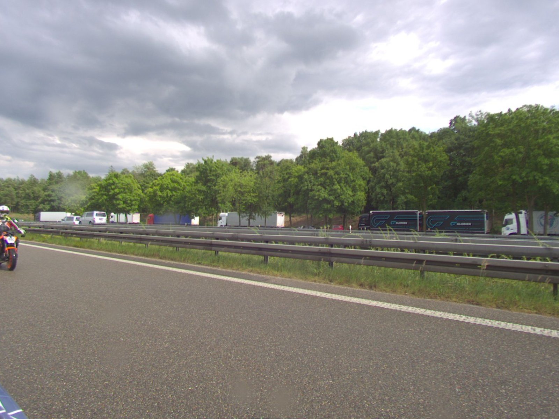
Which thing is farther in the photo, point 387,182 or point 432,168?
point 387,182

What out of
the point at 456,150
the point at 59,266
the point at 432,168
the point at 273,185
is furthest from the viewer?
the point at 456,150

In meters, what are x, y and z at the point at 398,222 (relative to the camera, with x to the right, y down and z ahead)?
(18.39, 2.03, 54.98)

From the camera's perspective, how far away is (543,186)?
29.9m

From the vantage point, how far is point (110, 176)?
69.0 metres

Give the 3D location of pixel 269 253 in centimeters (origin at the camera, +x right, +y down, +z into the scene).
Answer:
(-25, 107, 878)

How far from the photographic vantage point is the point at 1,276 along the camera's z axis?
815 cm

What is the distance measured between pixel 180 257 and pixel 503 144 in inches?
1316

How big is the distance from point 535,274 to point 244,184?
152 ft

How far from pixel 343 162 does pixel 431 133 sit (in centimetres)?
4152

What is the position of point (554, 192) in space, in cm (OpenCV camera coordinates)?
(2322, -143, 3058)

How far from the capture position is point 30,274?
8.49 metres

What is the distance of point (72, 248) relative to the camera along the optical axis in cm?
1540

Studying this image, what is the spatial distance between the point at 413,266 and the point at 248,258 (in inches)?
177

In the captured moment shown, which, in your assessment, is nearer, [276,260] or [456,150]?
[276,260]

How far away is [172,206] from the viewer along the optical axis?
5949 centimetres

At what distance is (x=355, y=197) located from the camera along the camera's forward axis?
135ft

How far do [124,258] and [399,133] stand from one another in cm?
6521

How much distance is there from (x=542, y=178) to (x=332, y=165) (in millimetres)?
19162

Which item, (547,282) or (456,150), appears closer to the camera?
(547,282)

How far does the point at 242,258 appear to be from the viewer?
972 cm

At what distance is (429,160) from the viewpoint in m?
37.9

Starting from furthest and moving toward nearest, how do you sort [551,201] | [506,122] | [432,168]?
[432,168]
[506,122]
[551,201]
